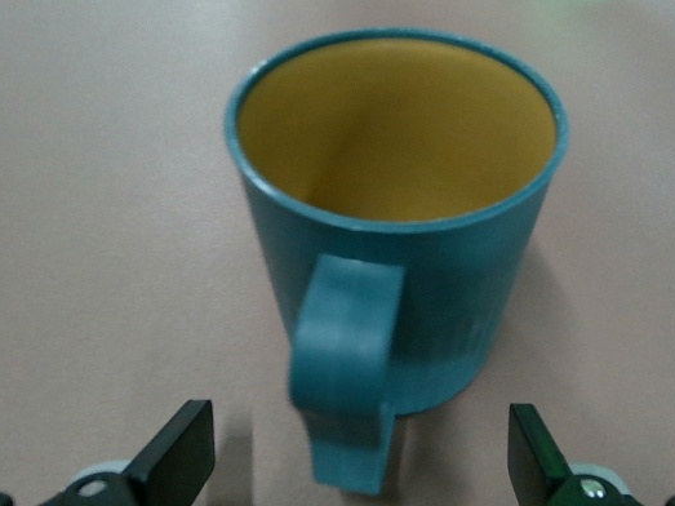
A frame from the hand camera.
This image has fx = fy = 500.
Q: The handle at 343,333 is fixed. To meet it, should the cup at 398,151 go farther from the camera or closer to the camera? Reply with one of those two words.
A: Closer
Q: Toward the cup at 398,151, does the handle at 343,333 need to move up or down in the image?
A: Up
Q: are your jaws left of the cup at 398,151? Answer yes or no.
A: Yes
